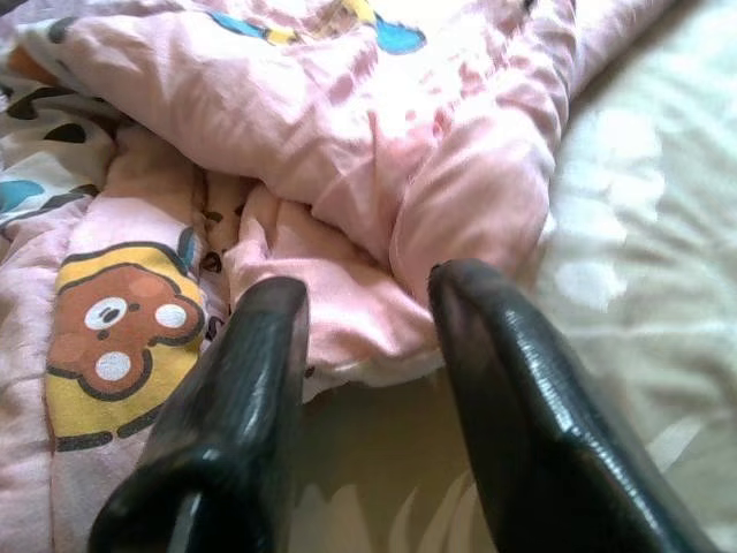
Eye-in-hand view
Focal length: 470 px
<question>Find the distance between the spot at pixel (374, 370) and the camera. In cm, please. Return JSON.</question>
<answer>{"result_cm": 13.1}</answer>
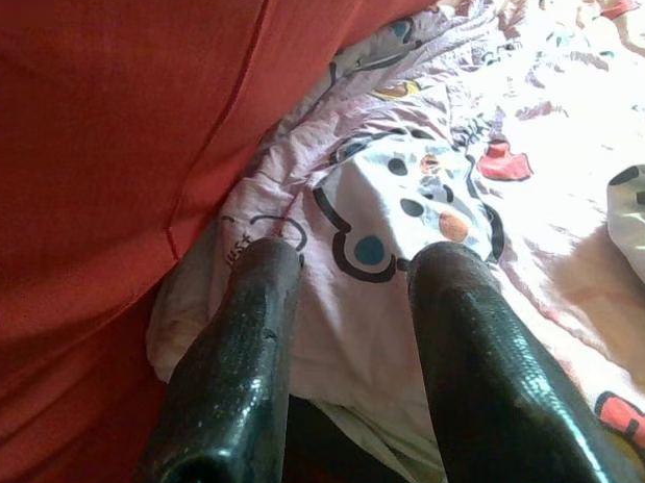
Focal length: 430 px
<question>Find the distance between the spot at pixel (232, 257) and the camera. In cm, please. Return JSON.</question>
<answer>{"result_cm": 36.6}</answer>
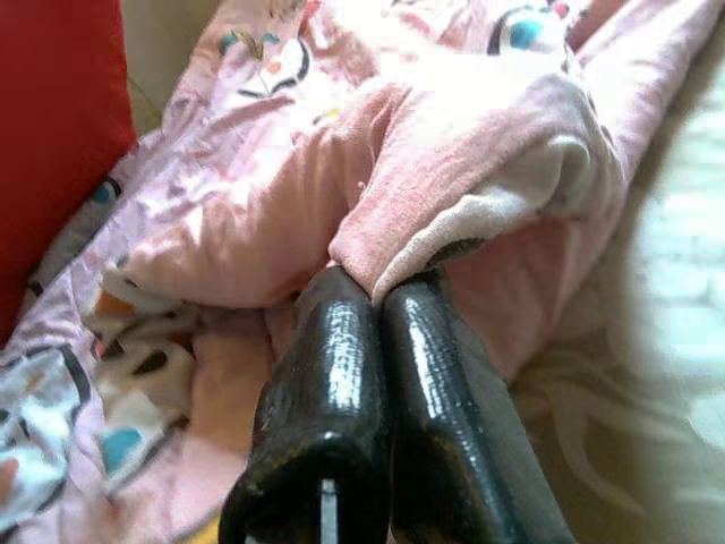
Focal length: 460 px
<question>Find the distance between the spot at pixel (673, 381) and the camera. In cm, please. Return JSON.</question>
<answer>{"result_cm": 17.6}</answer>
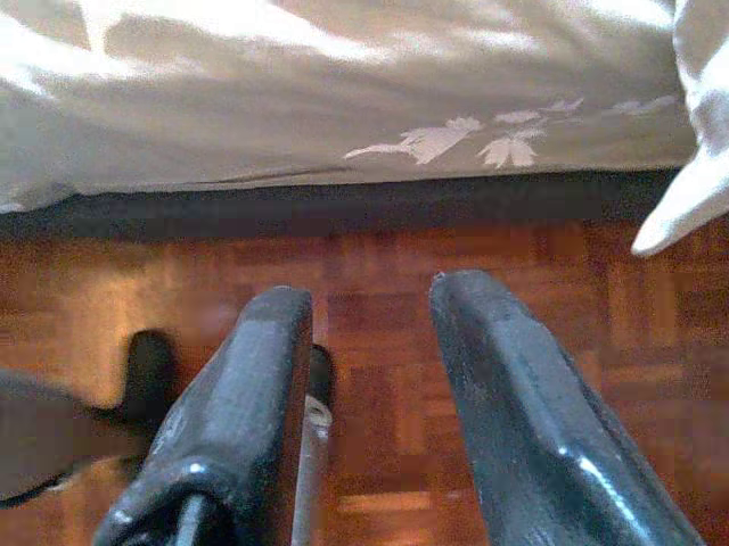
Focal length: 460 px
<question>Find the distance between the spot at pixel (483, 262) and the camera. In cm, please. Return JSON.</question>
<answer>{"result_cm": 72.9}</answer>
